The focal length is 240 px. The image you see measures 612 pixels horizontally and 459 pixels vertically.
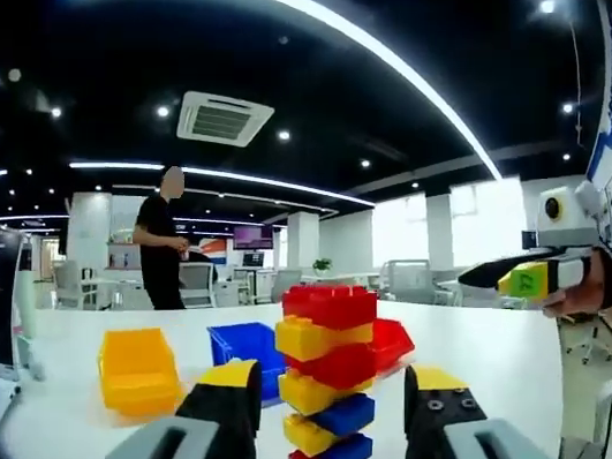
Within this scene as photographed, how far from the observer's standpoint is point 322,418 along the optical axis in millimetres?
122

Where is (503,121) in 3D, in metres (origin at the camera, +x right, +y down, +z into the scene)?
(2.602, -1.581, 2.250)

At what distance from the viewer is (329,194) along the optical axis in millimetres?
5227

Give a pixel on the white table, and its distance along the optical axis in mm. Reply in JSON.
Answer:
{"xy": [492, 355], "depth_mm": 331}

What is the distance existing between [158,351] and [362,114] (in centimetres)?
314.1

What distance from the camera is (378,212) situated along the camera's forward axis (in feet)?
18.746

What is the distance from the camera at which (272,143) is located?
350.4 cm

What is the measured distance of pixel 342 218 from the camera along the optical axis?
6185 millimetres

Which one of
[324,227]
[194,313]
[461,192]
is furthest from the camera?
[324,227]

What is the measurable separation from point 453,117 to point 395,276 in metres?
1.917

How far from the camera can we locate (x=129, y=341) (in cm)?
30.7

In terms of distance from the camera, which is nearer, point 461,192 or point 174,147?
point 174,147

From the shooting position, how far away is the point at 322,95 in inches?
96.23

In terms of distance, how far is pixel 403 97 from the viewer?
2.375 meters

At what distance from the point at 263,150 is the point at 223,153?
656 millimetres

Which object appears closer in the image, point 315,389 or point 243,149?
point 315,389

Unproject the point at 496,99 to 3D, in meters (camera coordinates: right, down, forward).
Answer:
(2.180, -1.645, 1.915)

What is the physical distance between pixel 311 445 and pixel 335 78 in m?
2.689
